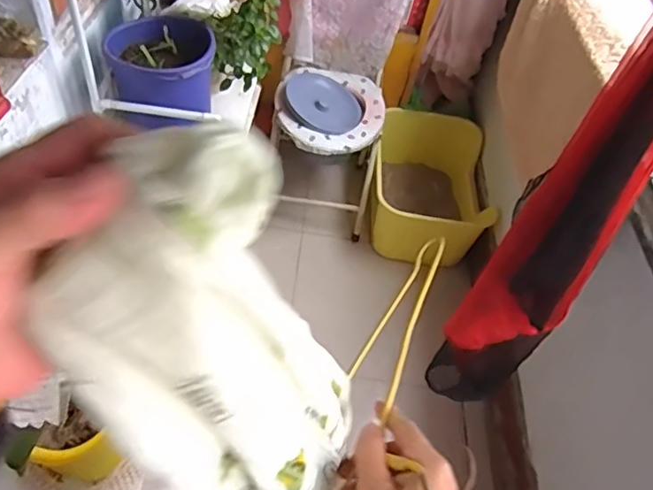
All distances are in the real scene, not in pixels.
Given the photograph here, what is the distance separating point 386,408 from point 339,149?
1.321 meters

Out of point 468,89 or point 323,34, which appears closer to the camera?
point 323,34

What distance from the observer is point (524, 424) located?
145.3cm

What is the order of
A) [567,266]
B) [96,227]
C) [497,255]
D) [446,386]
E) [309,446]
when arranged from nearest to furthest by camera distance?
1. [96,227]
2. [309,446]
3. [567,266]
4. [497,255]
5. [446,386]

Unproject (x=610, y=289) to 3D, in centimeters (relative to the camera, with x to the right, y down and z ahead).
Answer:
(59.8, 9.3, 122.8)

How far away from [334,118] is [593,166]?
53.12 inches

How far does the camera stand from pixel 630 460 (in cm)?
112.1

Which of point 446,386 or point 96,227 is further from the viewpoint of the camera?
point 446,386

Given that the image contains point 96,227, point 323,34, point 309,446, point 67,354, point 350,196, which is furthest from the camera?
point 350,196

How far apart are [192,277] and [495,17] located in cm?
194.6

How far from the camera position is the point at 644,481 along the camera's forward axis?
1078mm

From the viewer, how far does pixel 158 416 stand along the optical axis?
0.767 ft

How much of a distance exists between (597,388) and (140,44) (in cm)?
121.6

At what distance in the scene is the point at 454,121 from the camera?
7.564 ft

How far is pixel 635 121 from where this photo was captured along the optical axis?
17.32 inches

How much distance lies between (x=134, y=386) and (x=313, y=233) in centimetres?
174.9

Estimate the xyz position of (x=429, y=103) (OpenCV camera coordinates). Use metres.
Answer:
(0.422, -0.586, 2.321)

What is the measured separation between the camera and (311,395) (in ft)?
1.096

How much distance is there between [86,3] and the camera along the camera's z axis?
119.7 centimetres

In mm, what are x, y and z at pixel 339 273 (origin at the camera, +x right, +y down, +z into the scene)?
(42, 97, 1943)

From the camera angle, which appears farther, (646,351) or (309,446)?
(646,351)

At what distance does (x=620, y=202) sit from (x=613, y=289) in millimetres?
810

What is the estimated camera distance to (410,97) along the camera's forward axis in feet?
6.968
